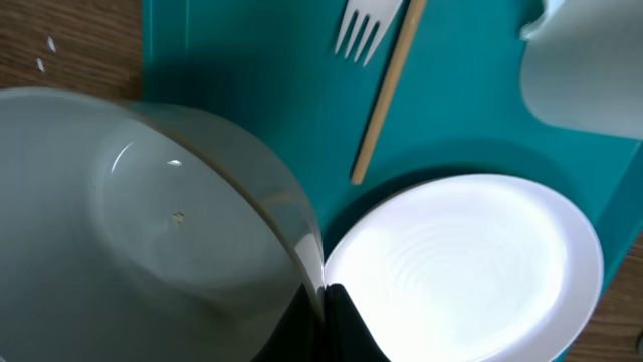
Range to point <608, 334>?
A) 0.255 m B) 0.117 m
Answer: A
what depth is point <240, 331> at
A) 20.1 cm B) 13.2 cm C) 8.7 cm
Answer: B
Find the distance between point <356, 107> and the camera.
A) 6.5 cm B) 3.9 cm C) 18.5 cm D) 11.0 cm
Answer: C
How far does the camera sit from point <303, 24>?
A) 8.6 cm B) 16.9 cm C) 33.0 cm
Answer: B
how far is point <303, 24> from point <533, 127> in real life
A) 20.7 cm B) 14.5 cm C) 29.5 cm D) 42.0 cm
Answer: B
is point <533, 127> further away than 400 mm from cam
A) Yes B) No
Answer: B
